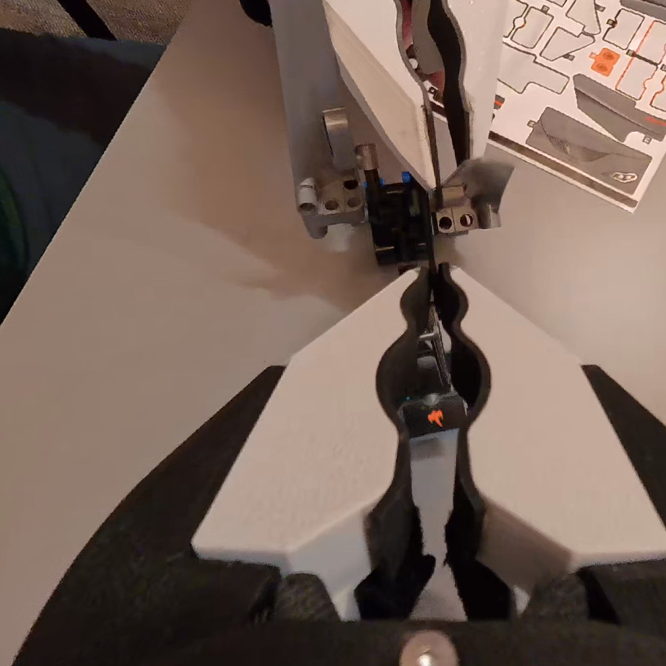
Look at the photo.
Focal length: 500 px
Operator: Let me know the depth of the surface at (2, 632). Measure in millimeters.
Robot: 219 mm.
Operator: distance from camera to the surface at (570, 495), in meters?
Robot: 0.066 m.
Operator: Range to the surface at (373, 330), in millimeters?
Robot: 104 mm.
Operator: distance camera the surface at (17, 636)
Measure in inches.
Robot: 8.6 in.
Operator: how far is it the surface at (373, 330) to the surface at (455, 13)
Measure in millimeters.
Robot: 101 mm.
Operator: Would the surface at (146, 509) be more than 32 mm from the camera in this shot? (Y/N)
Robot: Y.
